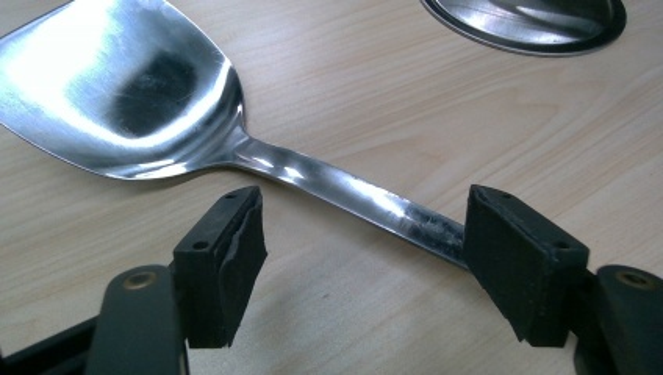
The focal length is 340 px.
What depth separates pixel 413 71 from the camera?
202 millimetres

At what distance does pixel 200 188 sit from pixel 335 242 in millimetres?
67

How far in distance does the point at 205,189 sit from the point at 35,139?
0.07 m

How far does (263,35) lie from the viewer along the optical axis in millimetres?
216

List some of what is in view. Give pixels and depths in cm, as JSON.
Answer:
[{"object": "handle", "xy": [352, 194], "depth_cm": 14.4}]

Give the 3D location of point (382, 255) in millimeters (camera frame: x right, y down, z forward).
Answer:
(21, 28, 141)

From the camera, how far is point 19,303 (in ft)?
0.41

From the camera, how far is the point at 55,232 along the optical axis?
14.2 cm

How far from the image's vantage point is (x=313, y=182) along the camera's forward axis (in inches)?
5.85

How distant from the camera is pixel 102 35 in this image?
0.16m

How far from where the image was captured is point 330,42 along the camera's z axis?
0.704 ft

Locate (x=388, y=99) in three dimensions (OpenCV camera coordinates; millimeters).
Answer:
(32, -49, 189)

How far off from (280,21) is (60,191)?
0.16m

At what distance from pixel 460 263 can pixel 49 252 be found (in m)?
0.17

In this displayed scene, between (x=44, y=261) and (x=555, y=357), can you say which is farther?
(x=44, y=261)

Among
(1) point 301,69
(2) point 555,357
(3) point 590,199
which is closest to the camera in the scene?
(2) point 555,357

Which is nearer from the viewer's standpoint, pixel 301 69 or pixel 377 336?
pixel 377 336

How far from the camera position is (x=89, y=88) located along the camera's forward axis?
0.16 m
